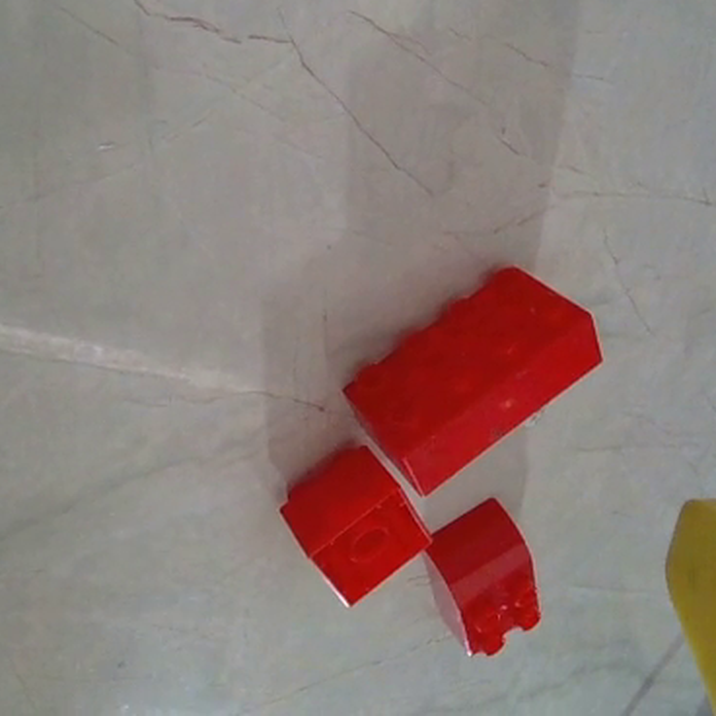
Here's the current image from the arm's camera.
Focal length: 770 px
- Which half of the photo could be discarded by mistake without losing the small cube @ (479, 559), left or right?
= left
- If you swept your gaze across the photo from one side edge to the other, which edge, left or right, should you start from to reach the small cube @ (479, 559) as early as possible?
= right
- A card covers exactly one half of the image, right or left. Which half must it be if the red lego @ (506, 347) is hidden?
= right
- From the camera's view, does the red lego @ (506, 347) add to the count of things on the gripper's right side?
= yes
